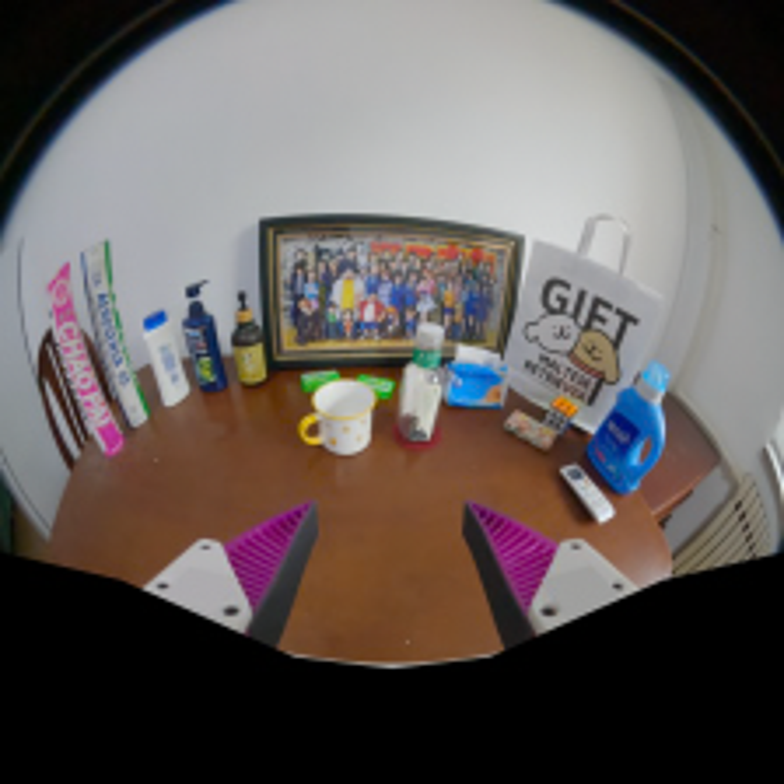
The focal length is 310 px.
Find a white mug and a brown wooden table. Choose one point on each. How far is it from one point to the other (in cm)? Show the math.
White mug: at (341, 418), depth ≈ 42.8 cm
Brown wooden table: at (386, 519), depth ≈ 39.7 cm
Offset in the image plane ≈ 15.3 cm
Depth offset = 42.8 - 39.7 = 3.1 cm
Distance = √(offset in the image plane² + depth offset²) = √(15.3² + 3.1²) = 15.6 cm
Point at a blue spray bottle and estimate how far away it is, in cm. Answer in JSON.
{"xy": [628, 435], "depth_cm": 41.4}
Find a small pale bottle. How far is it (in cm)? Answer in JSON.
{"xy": [421, 397], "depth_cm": 46.0}
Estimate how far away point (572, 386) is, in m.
0.562
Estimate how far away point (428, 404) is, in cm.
46.7
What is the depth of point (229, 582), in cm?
6.9
